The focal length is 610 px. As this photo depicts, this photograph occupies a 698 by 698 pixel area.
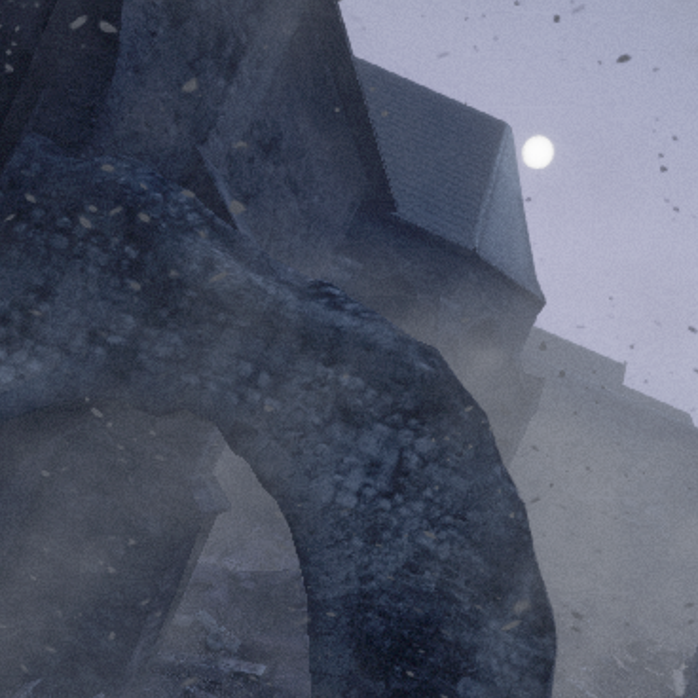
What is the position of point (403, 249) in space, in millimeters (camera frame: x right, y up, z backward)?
(1385, 2361, -14660)

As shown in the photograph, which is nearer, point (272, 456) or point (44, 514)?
point (272, 456)

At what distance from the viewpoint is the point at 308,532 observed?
3651 millimetres

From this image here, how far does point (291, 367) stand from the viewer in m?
3.87

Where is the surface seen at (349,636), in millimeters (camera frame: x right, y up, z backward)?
(21, -1666, -3469)

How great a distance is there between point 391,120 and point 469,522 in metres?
15.3

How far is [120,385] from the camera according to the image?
4.12 m

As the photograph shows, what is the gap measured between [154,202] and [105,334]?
3.09 ft

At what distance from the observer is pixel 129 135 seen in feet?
16.3

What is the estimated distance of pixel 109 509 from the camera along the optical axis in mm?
5590

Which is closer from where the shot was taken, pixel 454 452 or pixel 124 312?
pixel 454 452

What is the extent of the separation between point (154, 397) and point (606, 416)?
31116 mm

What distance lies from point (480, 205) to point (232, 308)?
1238 centimetres

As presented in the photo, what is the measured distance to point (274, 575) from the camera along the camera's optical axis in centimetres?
867

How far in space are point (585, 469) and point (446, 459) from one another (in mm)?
27024

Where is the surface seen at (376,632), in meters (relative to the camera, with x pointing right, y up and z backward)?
(0.17, -1.64, -3.44)

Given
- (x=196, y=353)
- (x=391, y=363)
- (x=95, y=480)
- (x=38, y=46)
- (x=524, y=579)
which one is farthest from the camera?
(x=95, y=480)

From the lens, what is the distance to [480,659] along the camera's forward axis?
3289 mm

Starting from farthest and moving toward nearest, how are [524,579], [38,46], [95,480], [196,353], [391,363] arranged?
[95,480] > [38,46] > [196,353] > [391,363] > [524,579]

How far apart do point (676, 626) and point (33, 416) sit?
21639 mm

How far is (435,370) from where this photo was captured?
3728 mm

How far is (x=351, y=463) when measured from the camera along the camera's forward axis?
12.1 feet

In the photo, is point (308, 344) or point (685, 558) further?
point (685, 558)
